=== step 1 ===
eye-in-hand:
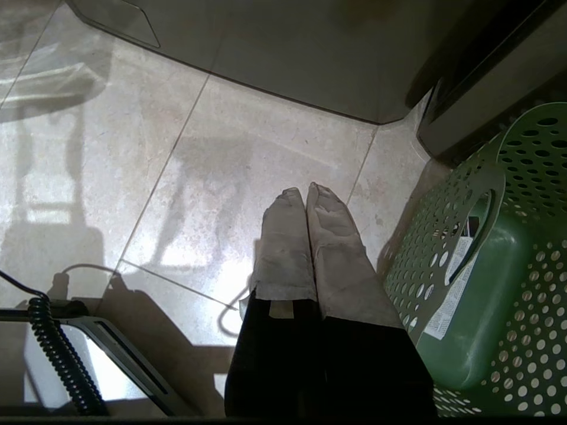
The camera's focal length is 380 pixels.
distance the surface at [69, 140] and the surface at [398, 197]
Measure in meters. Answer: 0.638 meters
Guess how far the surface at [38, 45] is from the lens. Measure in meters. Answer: 0.740 meters
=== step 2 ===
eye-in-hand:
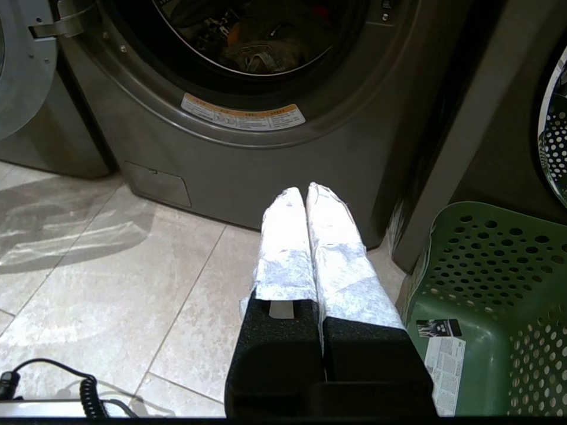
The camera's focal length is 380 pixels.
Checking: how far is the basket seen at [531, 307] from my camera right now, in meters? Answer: 0.721 meters
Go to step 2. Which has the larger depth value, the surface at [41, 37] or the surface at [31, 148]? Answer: the surface at [31, 148]
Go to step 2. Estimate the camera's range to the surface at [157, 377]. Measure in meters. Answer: 0.760 meters
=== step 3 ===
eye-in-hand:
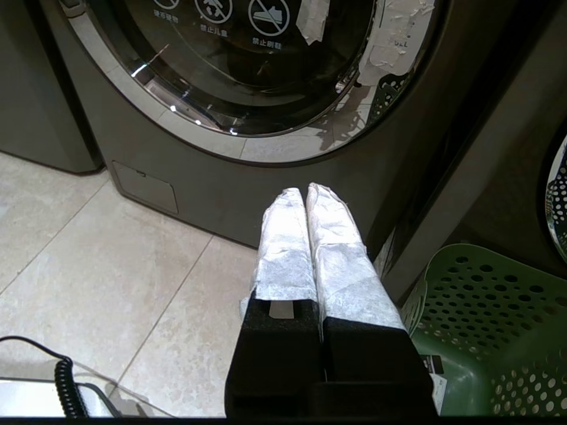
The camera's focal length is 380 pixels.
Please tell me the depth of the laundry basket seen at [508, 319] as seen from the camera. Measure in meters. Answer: 0.681 meters
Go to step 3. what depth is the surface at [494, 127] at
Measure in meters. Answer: 0.481 meters
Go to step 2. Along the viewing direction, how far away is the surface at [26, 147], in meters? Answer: 1.013 meters
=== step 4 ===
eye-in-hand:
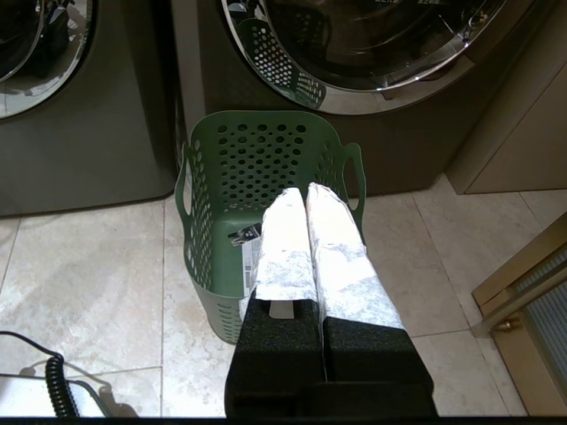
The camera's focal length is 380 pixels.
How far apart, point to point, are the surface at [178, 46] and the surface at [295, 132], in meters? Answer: 0.278 meters
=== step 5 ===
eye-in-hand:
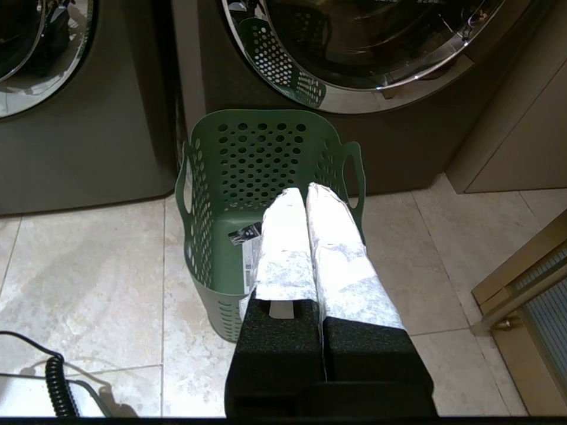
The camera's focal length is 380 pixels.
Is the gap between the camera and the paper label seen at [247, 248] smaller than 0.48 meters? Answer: no
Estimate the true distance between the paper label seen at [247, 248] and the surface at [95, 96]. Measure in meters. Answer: 0.458 meters
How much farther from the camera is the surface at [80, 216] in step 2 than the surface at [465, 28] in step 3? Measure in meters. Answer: 0.585 meters
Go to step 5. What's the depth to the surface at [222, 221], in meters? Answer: 0.940 meters
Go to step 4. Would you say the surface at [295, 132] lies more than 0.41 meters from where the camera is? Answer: yes
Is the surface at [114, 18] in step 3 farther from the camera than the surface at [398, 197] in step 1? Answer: no
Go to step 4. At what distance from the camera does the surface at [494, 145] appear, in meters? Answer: 0.910 meters
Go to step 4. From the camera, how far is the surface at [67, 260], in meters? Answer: 0.851 meters
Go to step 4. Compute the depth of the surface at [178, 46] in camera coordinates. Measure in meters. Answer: 0.641 meters
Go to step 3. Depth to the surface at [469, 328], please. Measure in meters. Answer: 0.741 meters
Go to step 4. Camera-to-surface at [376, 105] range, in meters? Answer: 0.757 meters
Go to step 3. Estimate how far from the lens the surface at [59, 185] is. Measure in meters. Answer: 1.003 meters
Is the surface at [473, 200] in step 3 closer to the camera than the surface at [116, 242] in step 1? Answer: yes
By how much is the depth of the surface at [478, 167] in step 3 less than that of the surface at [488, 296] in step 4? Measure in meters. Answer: 0.306 meters
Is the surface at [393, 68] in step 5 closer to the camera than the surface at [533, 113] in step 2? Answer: no
